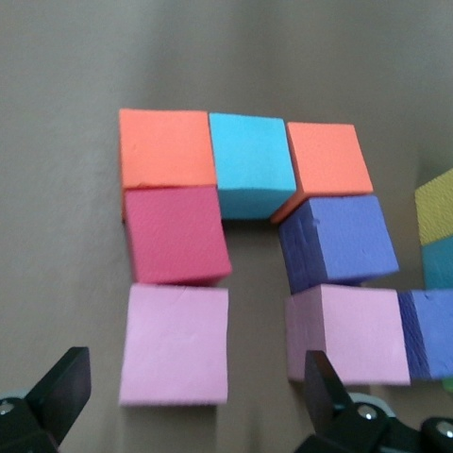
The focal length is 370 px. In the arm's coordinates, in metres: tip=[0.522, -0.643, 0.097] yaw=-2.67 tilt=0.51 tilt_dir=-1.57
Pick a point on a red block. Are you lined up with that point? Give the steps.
Red block: pixel (177, 245)
Where the gripper would land: (184, 369)
Offset right in the image ≈ -0.006 m
Offset up in the image ≈ 0.072 m
Image right, in the arm's axes = (cos(yaw), sin(yaw)) = (cos(-2.67), sin(-2.67)) = (-0.891, -0.454)
Image up, in the arm's axes = (-sin(yaw), cos(yaw)) = (0.454, -0.891)
Move = offset right * image right + offset up * image up = -0.006 * (-0.891, -0.454) + 0.072 * (0.454, -0.891) = (0.038, -0.061) m
New position = tip + move = (0.522, -0.643) + (0.038, -0.061) = (0.560, -0.704) m
Length of the move = sqrt(0.038^2 + (-0.061)^2) = 0.072 m
Lined up (within 0.02 m)? 0.072 >= 0.02, so no
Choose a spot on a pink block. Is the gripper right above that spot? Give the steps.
Pink block: pixel (176, 344)
Where the gripper would land: (184, 369)
Offset right in the image ≈ -0.006 m
Offset up in the image ≈ 0.013 m
Image right, in the arm's axes = (cos(yaw), sin(yaw)) = (cos(-2.67), sin(-2.67)) = (-0.891, -0.454)
Image up, in the arm's axes = (-sin(yaw), cos(yaw)) = (0.454, -0.891)
Move = offset right * image right + offset up * image up = -0.006 * (-0.891, -0.454) + 0.013 * (0.454, -0.891) = (0.011, -0.009) m
New position = tip + move = (0.522, -0.643) + (0.011, -0.009) = (0.533, -0.652) m
Length of the move = sqrt(0.011^2 + (-0.009)^2) = 0.014 m
Lined up (within 0.02 m)? 0.014 < 0.02, so yes
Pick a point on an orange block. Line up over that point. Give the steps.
Orange block: pixel (328, 164)
Where the gripper would land: (184, 369)
Offset right in the image ≈ 0.105 m
Offset up in the image ≈ 0.143 m
Image right, in the arm's axes = (cos(yaw), sin(yaw)) = (cos(-2.67), sin(-2.67)) = (-0.891, -0.454)
Image up, in the arm's axes = (-sin(yaw), cos(yaw)) = (0.454, -0.891)
Move = offset right * image right + offset up * image up = 0.105 * (-0.891, -0.454) + 0.143 * (0.454, -0.891) = (-0.029, -0.175) m
New position = tip + move = (0.522, -0.643) + (-0.029, -0.175) = (0.493, -0.818) m
Length of the move = sqrt((-0.029)^2 + (-0.175)^2) = 0.177 m
Already lined up (within 0.02 m)? 0.177 >= 0.02, so no
